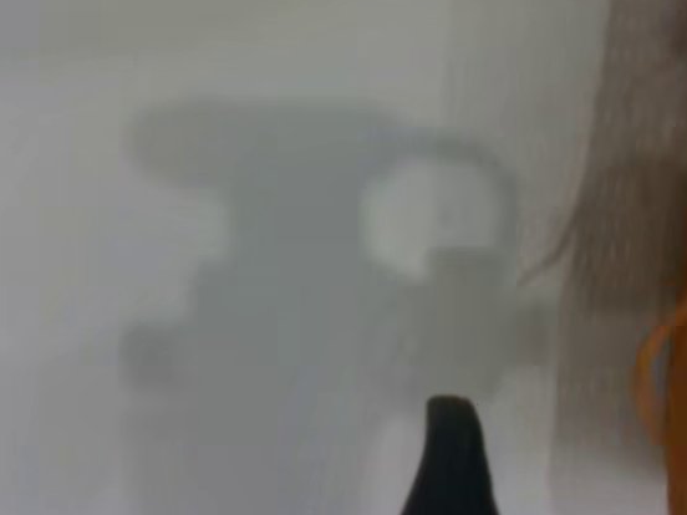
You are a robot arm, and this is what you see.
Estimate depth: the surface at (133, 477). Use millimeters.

Roughly 286 mm.

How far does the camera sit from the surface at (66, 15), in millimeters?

It's roughly 280 mm from the lens.

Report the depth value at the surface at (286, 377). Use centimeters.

28.9 cm, roughly.

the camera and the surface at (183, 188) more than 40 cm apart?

No.

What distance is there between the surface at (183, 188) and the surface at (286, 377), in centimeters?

I get 8.1 cm.

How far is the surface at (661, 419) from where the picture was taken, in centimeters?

About 30.2 cm.

